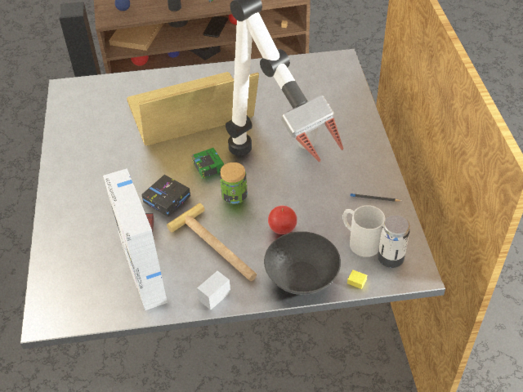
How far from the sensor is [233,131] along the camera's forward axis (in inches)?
79.97

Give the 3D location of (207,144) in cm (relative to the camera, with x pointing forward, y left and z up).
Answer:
(213.1, 16.1, 15.6)

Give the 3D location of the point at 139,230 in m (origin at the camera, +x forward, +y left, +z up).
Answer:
(1.540, 0.265, -0.075)

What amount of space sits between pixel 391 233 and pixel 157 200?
64.3cm

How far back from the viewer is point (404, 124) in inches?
90.94

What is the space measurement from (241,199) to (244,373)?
2.997 feet

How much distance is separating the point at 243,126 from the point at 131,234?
61.5cm

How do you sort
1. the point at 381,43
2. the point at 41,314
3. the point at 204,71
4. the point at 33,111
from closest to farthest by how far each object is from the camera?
1. the point at 41,314
2. the point at 204,71
3. the point at 33,111
4. the point at 381,43

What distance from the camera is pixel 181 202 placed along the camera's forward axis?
1959 millimetres

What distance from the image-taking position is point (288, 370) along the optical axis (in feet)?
8.56

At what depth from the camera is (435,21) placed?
1.91m

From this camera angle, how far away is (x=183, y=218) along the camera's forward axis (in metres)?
1.90

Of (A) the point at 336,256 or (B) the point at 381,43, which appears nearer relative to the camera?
(A) the point at 336,256

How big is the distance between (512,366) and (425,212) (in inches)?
31.77

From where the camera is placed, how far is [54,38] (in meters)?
4.07

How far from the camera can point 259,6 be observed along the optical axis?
1.70 meters

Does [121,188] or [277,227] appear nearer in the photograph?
[121,188]
